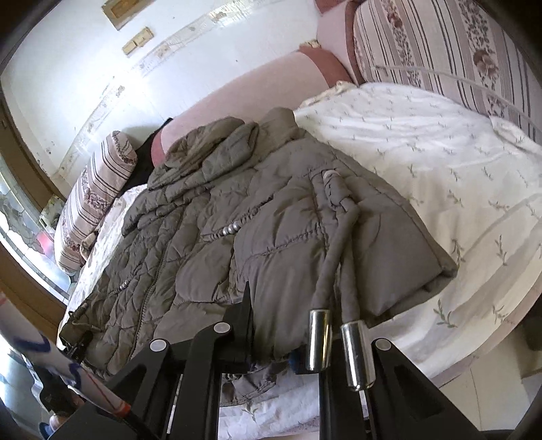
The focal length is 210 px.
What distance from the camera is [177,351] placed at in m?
0.064

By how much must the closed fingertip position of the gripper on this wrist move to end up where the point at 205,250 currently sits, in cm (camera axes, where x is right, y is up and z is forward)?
(-7.4, 1.7, 10.5)

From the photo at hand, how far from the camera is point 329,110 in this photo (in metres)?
0.444

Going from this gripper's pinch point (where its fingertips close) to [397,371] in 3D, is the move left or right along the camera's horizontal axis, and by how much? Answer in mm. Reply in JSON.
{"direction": "right", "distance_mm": 44}

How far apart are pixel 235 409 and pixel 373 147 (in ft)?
1.156

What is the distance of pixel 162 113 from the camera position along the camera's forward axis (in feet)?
2.640

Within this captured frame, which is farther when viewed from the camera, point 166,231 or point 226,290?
point 166,231

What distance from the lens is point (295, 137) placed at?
13.12 inches

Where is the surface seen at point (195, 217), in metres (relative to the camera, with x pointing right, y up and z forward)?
(-0.117, 0.027, 0.319)

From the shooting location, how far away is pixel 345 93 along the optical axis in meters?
0.500

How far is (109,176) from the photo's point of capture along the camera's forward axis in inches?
26.56

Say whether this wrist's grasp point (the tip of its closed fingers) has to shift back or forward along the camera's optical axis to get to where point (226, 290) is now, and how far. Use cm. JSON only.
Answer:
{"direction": "forward", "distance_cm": 4.2}

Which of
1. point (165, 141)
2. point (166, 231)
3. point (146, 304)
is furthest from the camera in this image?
point (165, 141)

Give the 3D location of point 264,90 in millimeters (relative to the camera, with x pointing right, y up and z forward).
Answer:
(-13, 478, 572)

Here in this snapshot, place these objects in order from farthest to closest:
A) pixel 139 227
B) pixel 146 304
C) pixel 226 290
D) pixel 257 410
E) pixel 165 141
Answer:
1. pixel 165 141
2. pixel 139 227
3. pixel 146 304
4. pixel 226 290
5. pixel 257 410

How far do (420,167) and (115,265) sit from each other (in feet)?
1.851

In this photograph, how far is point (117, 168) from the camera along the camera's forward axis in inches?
26.67

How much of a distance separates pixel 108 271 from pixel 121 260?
0.052m

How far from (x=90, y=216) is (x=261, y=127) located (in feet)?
2.862

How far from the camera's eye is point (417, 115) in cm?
27.0

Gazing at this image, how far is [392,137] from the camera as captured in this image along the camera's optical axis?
258 mm

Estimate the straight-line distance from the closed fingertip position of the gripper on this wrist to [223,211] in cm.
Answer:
17.9

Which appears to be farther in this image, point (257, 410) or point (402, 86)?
point (402, 86)

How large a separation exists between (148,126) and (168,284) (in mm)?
993

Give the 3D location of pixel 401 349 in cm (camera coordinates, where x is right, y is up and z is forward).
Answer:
(8.6, -7.4, 9.8)

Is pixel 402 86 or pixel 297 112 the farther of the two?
pixel 297 112

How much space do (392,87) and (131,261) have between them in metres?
0.749
